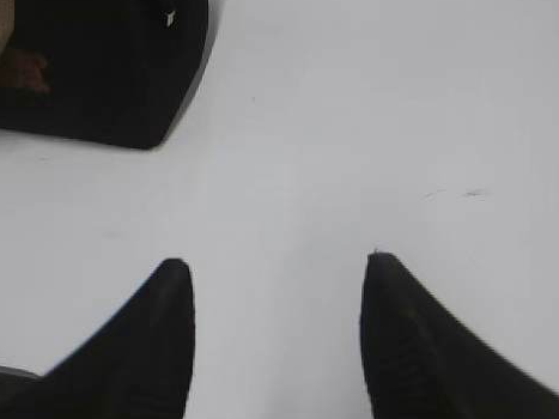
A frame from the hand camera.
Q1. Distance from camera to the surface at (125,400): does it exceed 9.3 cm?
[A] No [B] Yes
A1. A

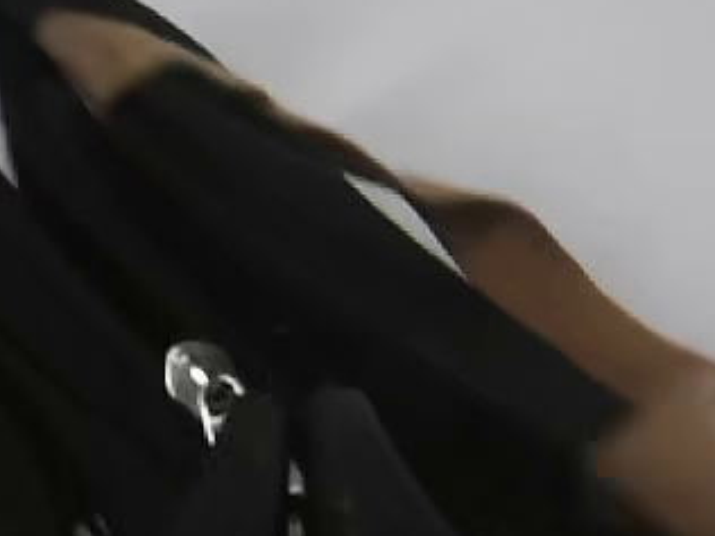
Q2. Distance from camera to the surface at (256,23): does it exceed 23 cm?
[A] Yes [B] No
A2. A

